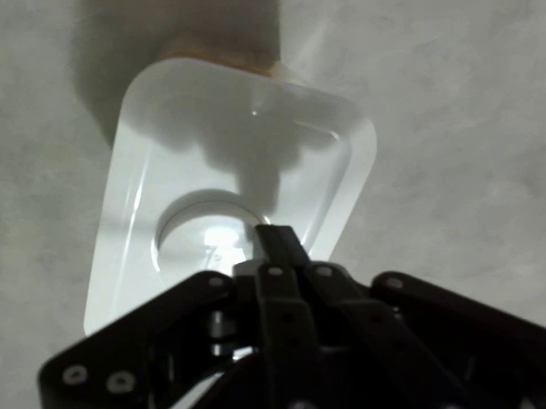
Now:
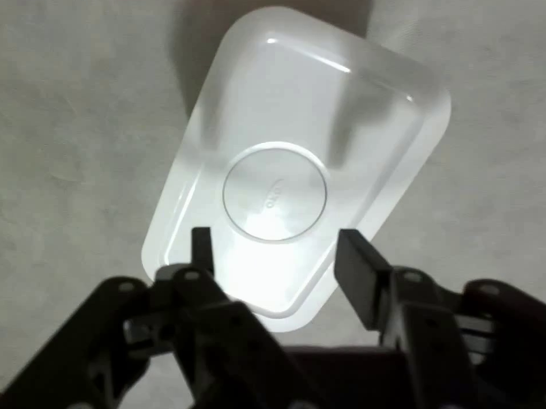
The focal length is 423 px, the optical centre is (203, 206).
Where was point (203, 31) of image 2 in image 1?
[94, 52]
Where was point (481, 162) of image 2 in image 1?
[406, 132]
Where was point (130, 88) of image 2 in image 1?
[31, 126]
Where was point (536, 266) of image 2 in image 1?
[479, 220]
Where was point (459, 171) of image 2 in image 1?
[388, 145]
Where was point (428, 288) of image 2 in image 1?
on the gripper
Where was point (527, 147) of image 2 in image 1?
[447, 108]
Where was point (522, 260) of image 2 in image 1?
[465, 217]
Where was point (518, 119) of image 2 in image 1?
[433, 83]
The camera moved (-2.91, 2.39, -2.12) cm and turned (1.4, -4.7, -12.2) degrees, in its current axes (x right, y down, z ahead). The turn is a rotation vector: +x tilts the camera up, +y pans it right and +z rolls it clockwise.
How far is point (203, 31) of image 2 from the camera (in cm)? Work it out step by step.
In image 1: (94, 52)
Lens distortion: small
Without the rotation = (94, 52) rotated by (-1.4, 4.7, 12.2) degrees = (164, 50)
Disparity in x = 164 - 203 = -39 px
Pixels from centre = 164 - 203 = -39 px
Depth = (focal length * move right - pixels from centre * move ahead) / disparity = (423 * (-2.91) - (-39) * (-2.12)) / (-39) = (-1230.93 - 82.68) / (-39) = -1313.61 / (-39) = 33.7 cm
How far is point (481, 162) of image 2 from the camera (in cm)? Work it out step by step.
In image 1: (406, 132)
Lens distortion: small
Without the rotation = (406, 132) rotated by (-1.4, 4.7, 12.2) degrees = (460, 190)
Disparity in y = 190 - 162 = 28 px
Pixels from centre = 190 - 206 = -16 px
Depth = (focal length * move down - pixels from centre * move ahead) / disparity = (423 * 2.39 - (-16) * (-2.12)) / 28 = (1010.97 - 33.92) / 28 = 977.05 / 28 = 34.9 cm
